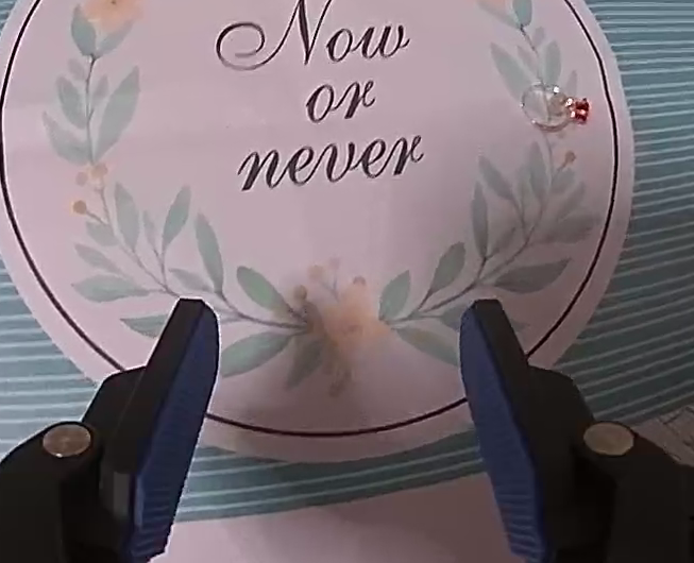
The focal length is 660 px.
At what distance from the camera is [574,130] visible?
199 mm

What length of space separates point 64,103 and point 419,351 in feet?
0.410

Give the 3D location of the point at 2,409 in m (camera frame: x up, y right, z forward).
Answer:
(-0.039, -0.092, 0.159)

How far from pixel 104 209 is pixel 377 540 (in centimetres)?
11.7

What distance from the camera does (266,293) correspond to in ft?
0.576

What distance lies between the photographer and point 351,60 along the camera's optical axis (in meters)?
0.191

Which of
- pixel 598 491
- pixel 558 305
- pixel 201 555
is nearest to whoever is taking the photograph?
pixel 598 491

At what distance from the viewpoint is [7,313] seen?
6.43 inches

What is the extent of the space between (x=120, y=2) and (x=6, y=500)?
165mm

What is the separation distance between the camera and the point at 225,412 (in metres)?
0.168

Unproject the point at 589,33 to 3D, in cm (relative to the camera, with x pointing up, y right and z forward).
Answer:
(8.4, 8.7, 20.7)

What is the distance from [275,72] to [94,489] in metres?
0.142

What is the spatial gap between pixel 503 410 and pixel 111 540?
57 mm

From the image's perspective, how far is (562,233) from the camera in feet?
0.629

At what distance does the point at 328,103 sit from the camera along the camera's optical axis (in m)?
0.189

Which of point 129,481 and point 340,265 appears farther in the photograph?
point 340,265

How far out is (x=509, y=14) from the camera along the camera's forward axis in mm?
204

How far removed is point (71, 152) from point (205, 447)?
0.091 m

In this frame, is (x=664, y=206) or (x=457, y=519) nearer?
(x=457, y=519)

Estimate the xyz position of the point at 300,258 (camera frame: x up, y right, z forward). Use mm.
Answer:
(6, -13, 179)

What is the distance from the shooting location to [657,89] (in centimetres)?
20.8

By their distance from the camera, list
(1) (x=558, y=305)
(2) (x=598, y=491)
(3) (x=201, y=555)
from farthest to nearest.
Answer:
(1) (x=558, y=305), (3) (x=201, y=555), (2) (x=598, y=491)
